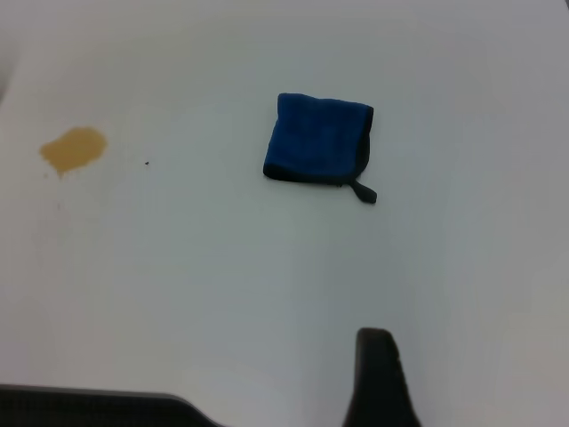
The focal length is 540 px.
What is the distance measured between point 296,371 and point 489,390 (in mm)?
162

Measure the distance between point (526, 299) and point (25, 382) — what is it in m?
0.451

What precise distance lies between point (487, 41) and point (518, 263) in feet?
1.026

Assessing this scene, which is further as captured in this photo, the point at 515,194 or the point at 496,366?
the point at 515,194

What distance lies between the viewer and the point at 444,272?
1.694 ft

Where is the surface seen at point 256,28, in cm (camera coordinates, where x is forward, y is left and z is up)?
(70.3, 3.0, 24.5)

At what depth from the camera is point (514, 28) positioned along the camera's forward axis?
27.39 inches

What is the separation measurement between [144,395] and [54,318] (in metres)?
0.115

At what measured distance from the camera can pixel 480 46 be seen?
2.227 feet

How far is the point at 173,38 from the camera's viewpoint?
2.279 feet

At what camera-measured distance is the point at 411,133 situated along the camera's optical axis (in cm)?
60.7

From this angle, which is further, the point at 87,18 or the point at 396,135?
the point at 87,18

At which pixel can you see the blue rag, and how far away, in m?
[319,139], 0.590 m

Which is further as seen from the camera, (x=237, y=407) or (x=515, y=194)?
(x=515, y=194)

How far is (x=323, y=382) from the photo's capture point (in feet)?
1.521

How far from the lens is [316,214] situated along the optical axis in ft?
1.815

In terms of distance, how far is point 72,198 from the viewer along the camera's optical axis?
56.8 centimetres

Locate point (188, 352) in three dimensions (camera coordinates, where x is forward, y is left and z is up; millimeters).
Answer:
(479, 81, -119)

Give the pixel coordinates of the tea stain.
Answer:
[74,148]
